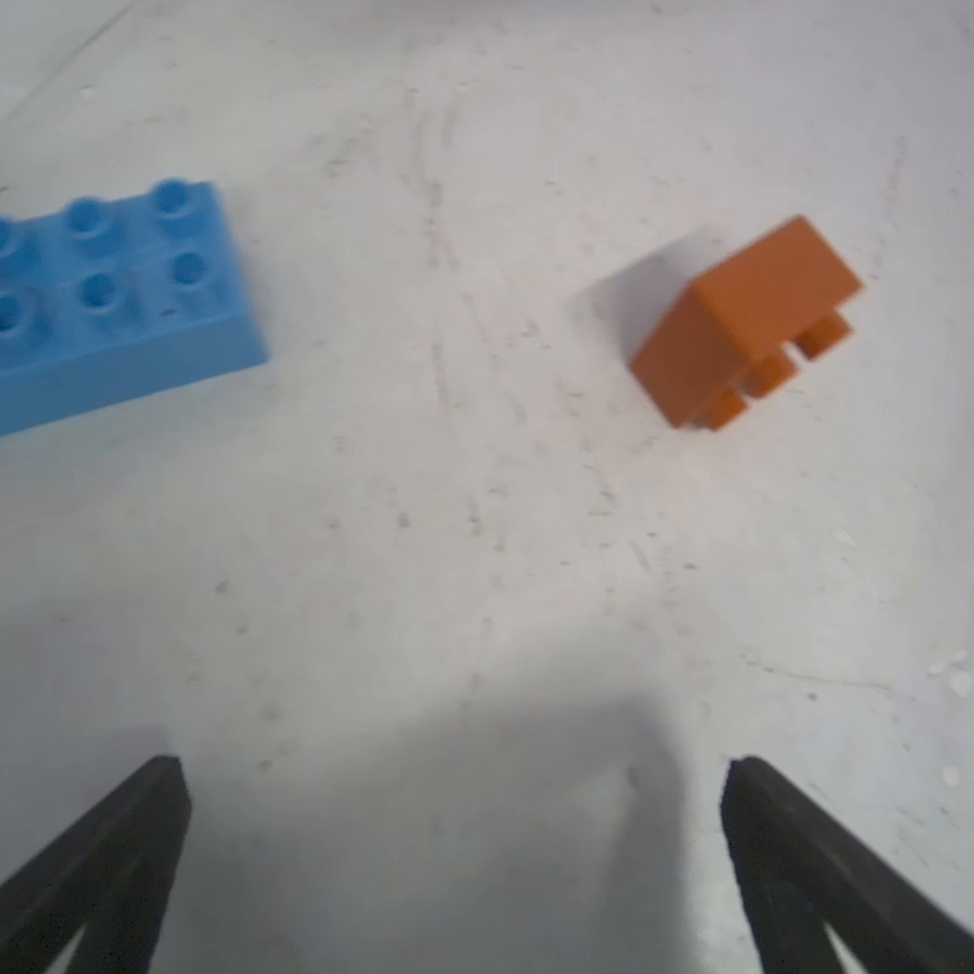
**Question:** If the orange-brown brick at [764, 302] and the long light-blue studded plastic brick at [110, 312] were swept rightward together in the camera's view, which of the long light-blue studded plastic brick at [110, 312] or the orange-brown brick at [764, 302] would be at the back, liable to be bumped from behind?
[A] the orange-brown brick
[B] the long light-blue studded plastic brick
**Answer:** [B] the long light-blue studded plastic brick

**Question:** From the camera's view, which of left or right makes the statement 'the long light-blue studded plastic brick at [110, 312] lies to the ___ of the orange-brown brick at [764, 302]' true?
[A] right
[B] left
**Answer:** [B] left

